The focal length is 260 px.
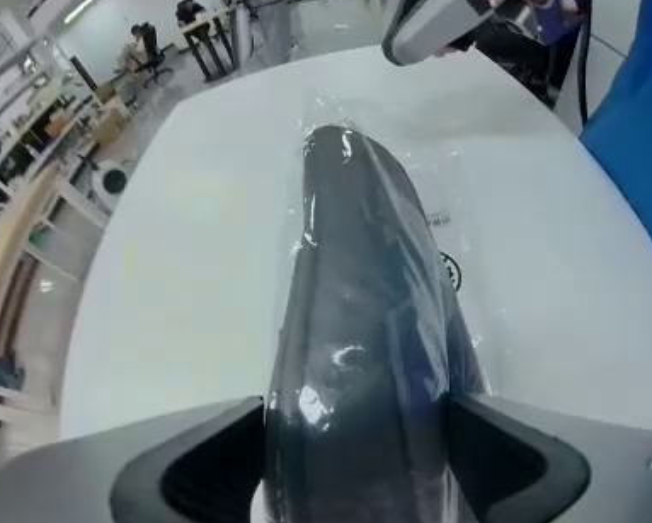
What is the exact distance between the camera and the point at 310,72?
38.8 centimetres

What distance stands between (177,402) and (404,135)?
0.309 m

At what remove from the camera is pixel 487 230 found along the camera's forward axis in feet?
0.547

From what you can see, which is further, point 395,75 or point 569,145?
point 395,75

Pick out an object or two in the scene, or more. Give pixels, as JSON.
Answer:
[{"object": "clear plastic bag", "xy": [445, 222]}, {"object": "footwear", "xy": [365, 404]}]

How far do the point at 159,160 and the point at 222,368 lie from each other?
0.351 metres

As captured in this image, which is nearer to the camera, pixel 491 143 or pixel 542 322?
pixel 542 322

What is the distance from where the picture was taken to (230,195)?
0.850 ft

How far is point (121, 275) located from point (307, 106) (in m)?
0.304

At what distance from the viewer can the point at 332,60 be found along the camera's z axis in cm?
39.9

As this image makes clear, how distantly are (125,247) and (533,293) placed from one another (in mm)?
400

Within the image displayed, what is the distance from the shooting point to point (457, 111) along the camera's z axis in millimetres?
246

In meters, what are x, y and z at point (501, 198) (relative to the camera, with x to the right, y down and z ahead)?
(0.140, -0.053, 0.177)

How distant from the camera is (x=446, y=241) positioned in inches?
6.76

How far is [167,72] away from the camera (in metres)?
3.821

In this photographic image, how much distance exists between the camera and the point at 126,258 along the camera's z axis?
26.0 cm

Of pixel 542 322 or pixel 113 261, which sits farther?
pixel 113 261

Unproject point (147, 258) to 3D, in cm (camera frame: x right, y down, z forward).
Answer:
(-19.0, -0.5, 24.9)
